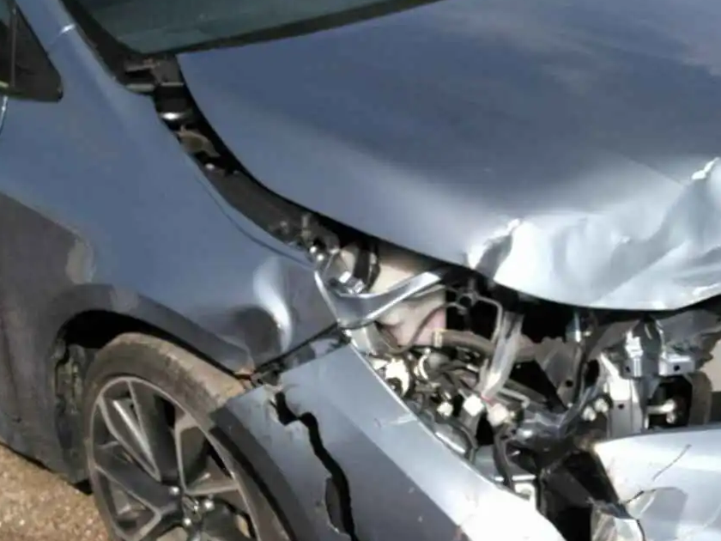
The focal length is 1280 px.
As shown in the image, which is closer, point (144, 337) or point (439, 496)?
point (439, 496)

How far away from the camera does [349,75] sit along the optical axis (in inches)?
98.6

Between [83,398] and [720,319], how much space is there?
4.30 ft

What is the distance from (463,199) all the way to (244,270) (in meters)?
0.40

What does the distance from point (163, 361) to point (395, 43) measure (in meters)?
0.81

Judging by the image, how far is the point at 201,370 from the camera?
7.72ft

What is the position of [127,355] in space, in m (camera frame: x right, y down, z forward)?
(-0.45, 0.16, 2.49)

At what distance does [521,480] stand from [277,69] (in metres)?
0.96

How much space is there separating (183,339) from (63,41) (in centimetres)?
69

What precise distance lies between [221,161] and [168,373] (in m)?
0.42

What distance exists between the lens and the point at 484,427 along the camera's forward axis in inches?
84.7

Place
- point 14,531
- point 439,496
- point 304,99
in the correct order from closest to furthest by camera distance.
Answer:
point 439,496 < point 304,99 < point 14,531

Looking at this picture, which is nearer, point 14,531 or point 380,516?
point 380,516

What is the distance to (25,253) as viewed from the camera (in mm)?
2624

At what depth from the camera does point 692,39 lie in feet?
8.84

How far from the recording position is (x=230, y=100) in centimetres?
244

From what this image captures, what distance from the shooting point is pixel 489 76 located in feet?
8.23

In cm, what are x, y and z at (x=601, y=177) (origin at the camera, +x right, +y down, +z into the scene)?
(42, -16, 224)

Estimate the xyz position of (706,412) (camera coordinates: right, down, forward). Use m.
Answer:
(0.59, 0.24, 2.19)

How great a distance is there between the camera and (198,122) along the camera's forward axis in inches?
98.3

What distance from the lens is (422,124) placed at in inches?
92.5

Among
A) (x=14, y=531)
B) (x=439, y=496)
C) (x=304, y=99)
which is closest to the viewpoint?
(x=439, y=496)

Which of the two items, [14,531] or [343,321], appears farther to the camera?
[14,531]
